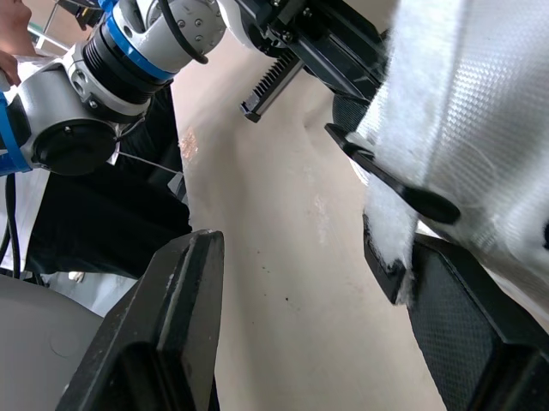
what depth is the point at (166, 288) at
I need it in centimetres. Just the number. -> 6.6
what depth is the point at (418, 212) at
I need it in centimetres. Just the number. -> 7.3
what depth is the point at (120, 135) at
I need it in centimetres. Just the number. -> 28.0
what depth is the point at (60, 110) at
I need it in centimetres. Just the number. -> 24.2
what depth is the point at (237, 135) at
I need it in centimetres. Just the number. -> 28.9
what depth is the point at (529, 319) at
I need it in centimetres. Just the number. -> 6.0
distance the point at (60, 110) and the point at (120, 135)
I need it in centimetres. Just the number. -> 4.8
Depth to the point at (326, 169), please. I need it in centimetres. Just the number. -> 20.3
